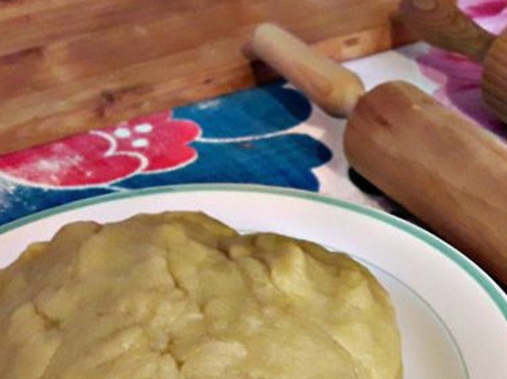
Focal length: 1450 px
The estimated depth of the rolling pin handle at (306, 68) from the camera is 65 centimeters.
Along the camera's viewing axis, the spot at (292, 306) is 48 centimeters out.
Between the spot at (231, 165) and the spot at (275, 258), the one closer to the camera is the spot at (275, 258).
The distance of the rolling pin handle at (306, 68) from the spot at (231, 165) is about 5 centimeters.
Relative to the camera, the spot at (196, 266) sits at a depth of 48 centimeters.
